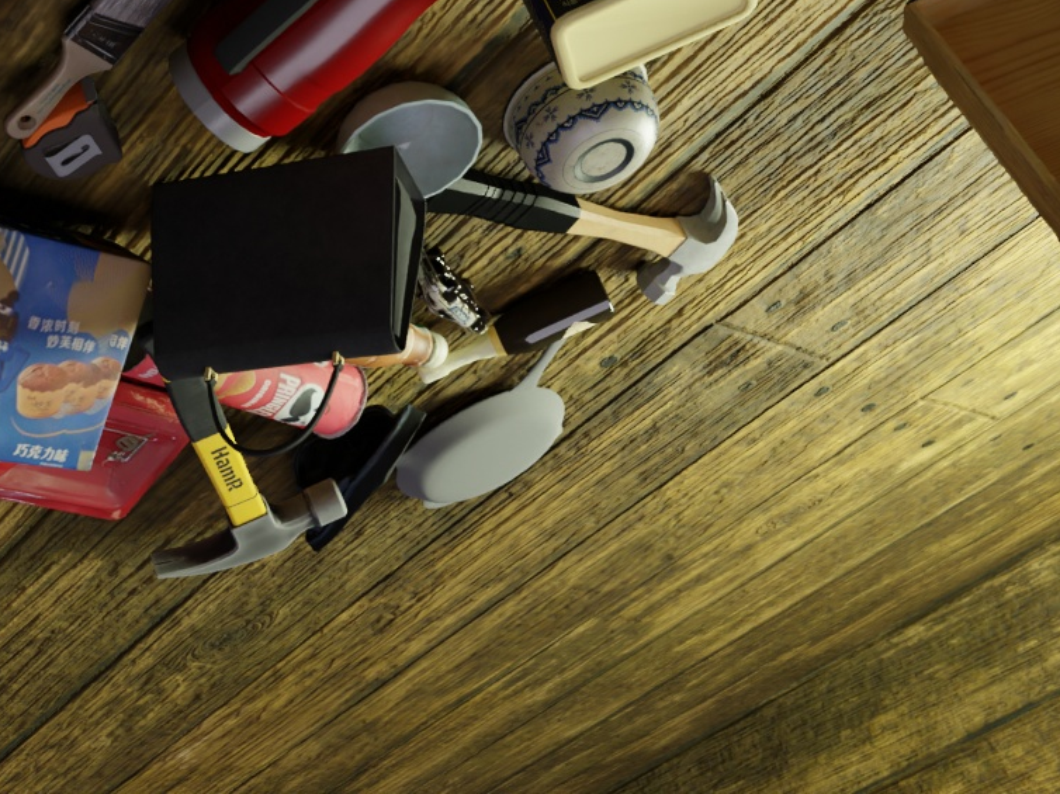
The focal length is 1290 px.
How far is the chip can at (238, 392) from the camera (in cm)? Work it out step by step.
Opposite edges: (123, 376), (366, 384)
True size across the view ≈ 19.7 cm
Size in the image = √((366 - 123)² + (384 - 376)²) = 243 px
Distance from the camera = focal length × true size / size in the image = 1290 × 19.7 / 243 = 104.6 cm
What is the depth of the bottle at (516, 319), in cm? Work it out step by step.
Opposite edges: (419, 373), (605, 289)
True size across the view ≈ 18.4 cm
Size in the image = √((605 - 419)² + (373 - 289)²) = 204 px
Distance from the camera = focal length × true size / size in the image = 1290 × 18.4 / 204 = 116.4 cm
